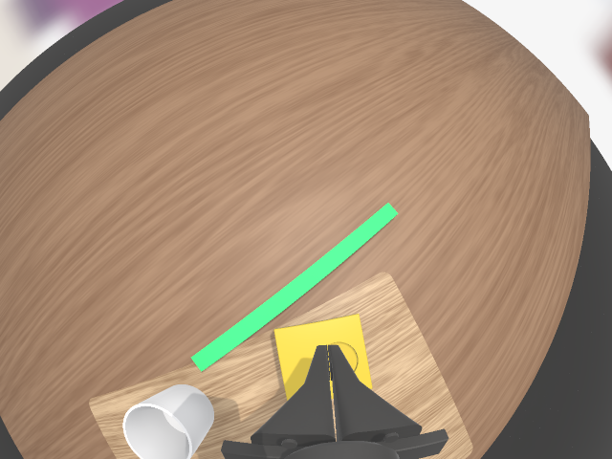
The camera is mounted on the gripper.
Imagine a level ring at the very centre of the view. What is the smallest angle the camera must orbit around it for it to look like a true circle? 20°
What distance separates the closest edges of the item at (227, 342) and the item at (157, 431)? 18 mm
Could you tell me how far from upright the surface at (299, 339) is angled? 90°
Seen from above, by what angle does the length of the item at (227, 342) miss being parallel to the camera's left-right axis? 40°
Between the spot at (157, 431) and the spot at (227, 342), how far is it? 97 mm
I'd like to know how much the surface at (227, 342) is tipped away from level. 0°
